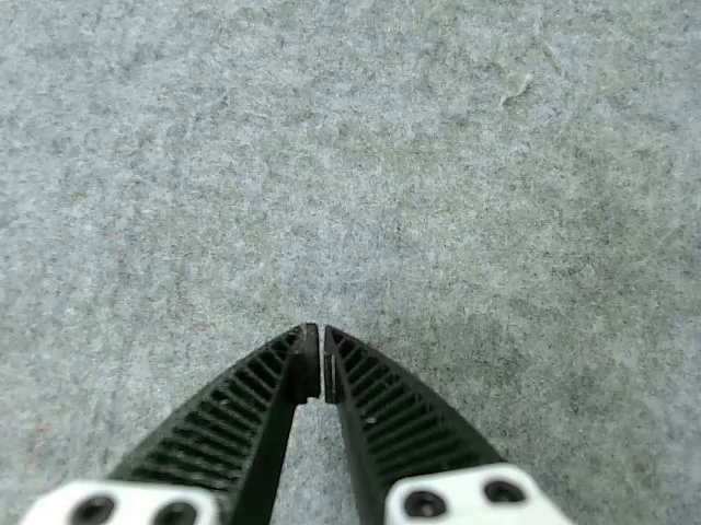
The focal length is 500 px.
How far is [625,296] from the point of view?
6.07 inches

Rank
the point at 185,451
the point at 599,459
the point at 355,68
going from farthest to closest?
the point at 355,68
the point at 599,459
the point at 185,451

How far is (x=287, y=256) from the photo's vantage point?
0.552 ft

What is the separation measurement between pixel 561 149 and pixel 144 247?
14.7 centimetres

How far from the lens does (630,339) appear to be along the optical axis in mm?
150

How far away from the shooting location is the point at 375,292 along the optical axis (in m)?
0.16

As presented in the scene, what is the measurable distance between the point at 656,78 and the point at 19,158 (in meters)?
0.23

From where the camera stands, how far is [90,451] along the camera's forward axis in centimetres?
15.6

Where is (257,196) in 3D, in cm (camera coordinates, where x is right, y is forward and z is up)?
(-2.8, 17.6, 2.1)

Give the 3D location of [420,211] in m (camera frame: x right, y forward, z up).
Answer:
(0.028, 0.169, 0.015)

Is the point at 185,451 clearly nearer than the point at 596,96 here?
Yes

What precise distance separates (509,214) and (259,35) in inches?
4.65

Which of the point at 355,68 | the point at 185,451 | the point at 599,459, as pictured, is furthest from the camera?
the point at 355,68

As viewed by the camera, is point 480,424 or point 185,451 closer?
point 185,451

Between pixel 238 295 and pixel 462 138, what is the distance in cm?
9.5

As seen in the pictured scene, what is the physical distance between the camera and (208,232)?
0.17m

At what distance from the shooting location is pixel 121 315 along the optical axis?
16.7 centimetres

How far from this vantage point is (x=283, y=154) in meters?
0.18

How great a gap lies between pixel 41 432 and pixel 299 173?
0.12 metres

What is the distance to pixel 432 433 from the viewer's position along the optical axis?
0.09 m

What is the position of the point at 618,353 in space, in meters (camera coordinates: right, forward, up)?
(0.084, 0.150, -0.029)

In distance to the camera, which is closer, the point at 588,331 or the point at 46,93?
the point at 588,331

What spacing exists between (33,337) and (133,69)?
0.11 m
